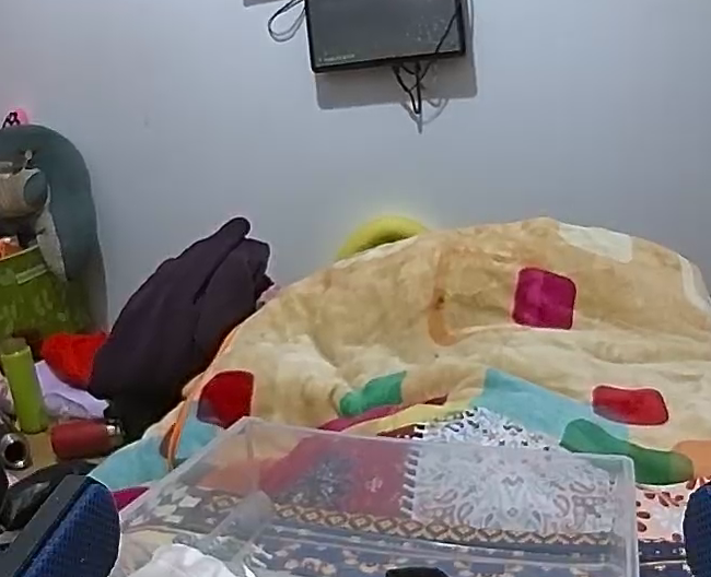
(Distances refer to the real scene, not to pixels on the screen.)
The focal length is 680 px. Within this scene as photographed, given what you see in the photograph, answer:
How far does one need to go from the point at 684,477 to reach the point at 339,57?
1.369 meters

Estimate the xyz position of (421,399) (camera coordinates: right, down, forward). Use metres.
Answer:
(0.075, 0.126, 0.761)

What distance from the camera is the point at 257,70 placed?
1766 millimetres

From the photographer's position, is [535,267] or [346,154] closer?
[535,267]

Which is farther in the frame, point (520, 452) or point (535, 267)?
point (535, 267)

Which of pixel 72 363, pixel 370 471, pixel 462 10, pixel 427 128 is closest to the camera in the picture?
pixel 370 471

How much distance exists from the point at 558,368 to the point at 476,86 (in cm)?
106.5

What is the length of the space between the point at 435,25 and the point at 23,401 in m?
1.249

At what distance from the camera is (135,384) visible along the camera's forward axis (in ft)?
3.443

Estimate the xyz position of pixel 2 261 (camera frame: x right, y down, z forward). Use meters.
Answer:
(-0.965, -0.076, 1.672)

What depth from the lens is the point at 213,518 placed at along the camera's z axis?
1.340ft

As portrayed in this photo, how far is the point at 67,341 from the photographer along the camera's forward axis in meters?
1.338

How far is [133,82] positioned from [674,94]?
1.494m

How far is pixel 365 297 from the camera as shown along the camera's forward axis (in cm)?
99.1

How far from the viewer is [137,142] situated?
6.241 ft

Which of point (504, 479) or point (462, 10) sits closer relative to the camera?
point (504, 479)

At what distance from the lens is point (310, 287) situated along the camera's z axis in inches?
42.15

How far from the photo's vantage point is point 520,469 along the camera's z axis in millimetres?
399

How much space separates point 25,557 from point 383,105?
1718 millimetres

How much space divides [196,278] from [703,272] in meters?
1.300

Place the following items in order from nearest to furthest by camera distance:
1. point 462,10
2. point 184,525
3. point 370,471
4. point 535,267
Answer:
point 184,525 → point 370,471 → point 535,267 → point 462,10

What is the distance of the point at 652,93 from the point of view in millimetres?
1544

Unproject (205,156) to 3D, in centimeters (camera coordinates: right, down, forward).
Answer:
(-42.9, -37.3, 186.9)
